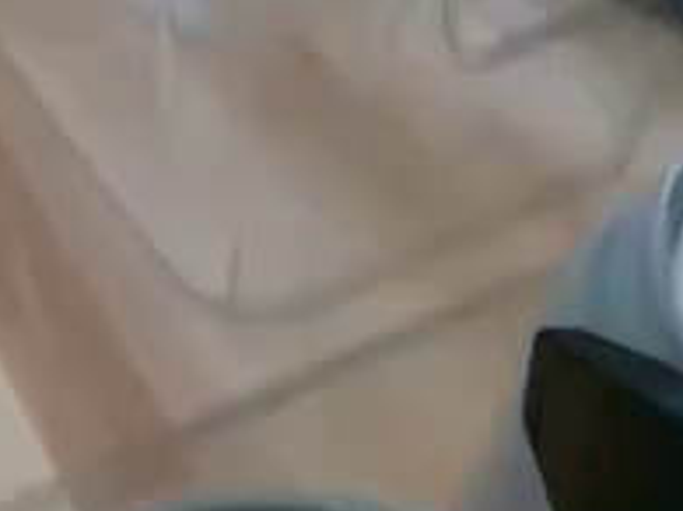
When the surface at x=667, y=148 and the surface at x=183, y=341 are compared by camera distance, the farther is the surface at x=667, y=148.
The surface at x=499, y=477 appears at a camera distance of twenty-six centimetres.
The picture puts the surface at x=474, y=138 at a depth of thirty-three centimetres.
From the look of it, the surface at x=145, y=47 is thirty-four centimetres from the camera.
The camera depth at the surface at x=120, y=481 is twenty-four centimetres.
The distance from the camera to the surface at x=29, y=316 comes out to twenty-seven centimetres.
